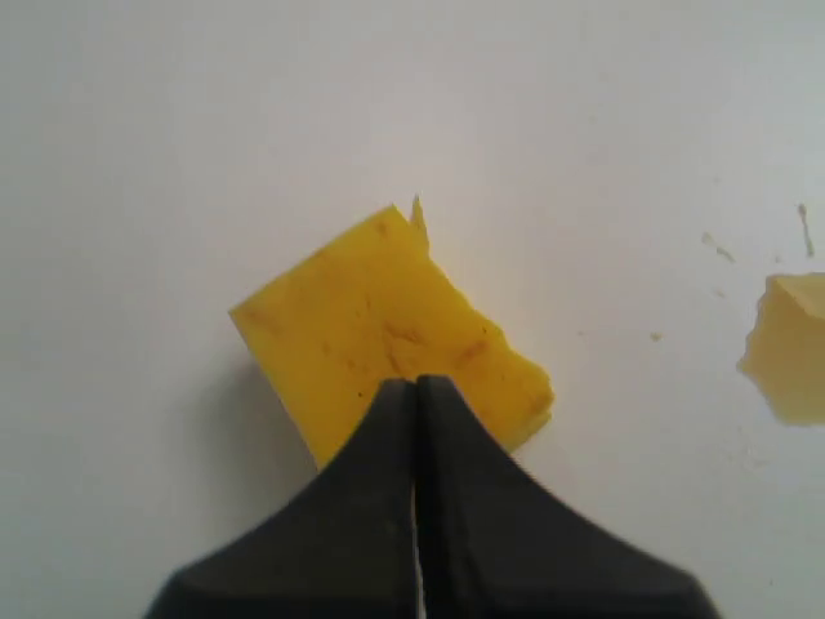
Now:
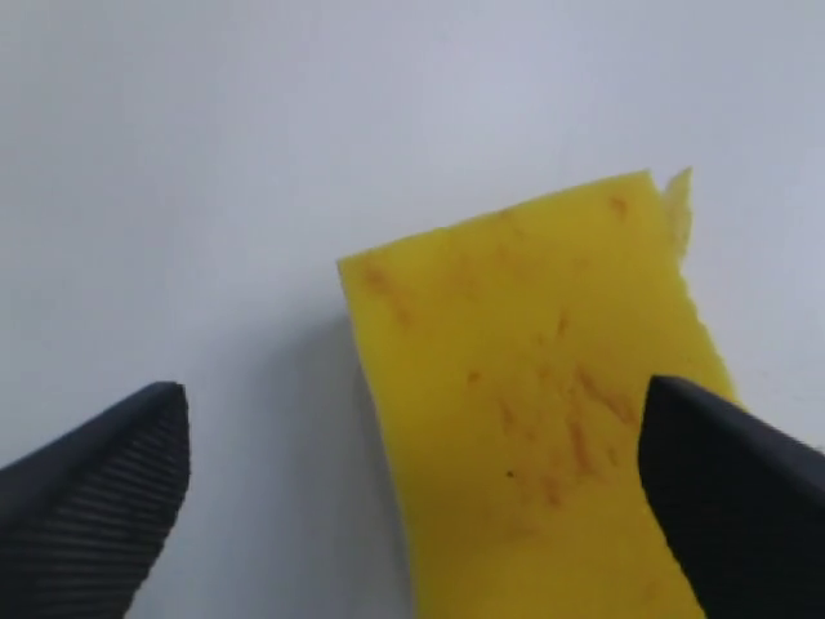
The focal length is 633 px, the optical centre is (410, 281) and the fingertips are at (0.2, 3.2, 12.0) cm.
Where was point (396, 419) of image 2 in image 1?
[287, 389]
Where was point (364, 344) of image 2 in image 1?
[257, 353]
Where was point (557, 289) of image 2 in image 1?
[359, 285]
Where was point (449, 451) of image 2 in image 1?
[322, 394]
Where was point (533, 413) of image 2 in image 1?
[364, 357]
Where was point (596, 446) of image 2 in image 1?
[403, 362]
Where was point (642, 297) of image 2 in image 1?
[408, 273]
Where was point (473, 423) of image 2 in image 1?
[332, 374]
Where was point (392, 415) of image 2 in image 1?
[284, 388]
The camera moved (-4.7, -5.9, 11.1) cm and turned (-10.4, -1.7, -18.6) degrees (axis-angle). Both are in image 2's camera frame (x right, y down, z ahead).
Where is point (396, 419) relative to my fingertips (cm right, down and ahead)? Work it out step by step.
Match in image 1: (287, 389)
Lens distortion: small
Corrected for the turn = (287, 389) rotated by (10.4, 1.7, 18.6) degrees = (298, 234)
Disparity in y = 234 - 419 = -185 px
Pixels from centre = 234 - 281 = -47 px
Depth = (focal length · move down - pixels from centre · move ahead) / disparity = (633 · (-5.9) - (-47) · 11.1) / (-185) = (-3734.7 - (-521.7)) / (-185) = -3213 / (-185) = 17.4 cm
Right of the camera = (x - centre x) · depth / focal length = (396 - 410) · 17.4 / 633 = -0.4 cm
Down from the camera = (y - centre y) · depth / focal length = (419 - 281) · 17.4 / 633 = 3.8 cm
From the fingertips = (right, down, depth) - fingertips = (-0.4, 3.8, 17.4) - (0.2, 3.2, 12.0) = (-0.6, 0.6, 5.4) cm
Between the fingers? no
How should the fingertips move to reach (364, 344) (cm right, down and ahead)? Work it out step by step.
Match in image 1: (257, 353)
Lens distortion: small
Corrected for the turn = (257, 353) rotated by (10.4, 1.7, 18.6) degrees = (280, 190)
Disparity in y = 190 - 344 = -154 px
Pixels from centre = 190 - 281 = -91 px
Depth = (focal length · move down - pixels from centre · move ahead) / disparity = (633 · (-5.9) - (-91) · 11.1) / (-154) = (-3734.7 - (-1010.1)) / (-154) = -2724.6 / (-154) = 17.7 cm
Right of the camera = (x - centre x) · depth / focal length = (364 - 410) · 17.7 / 633 = -1.3 cm
Down from the camera = (y - centre y) · depth / focal length = (344 - 281) · 17.7 / 633 = 1.8 cm
From the fingertips = (right, down, depth) - fingertips = (-1.3, 1.8, 17.7) - (0.2, 3.2, 12.0) = (-1.5, -1.4, 5.7) cm
Between the fingers? no
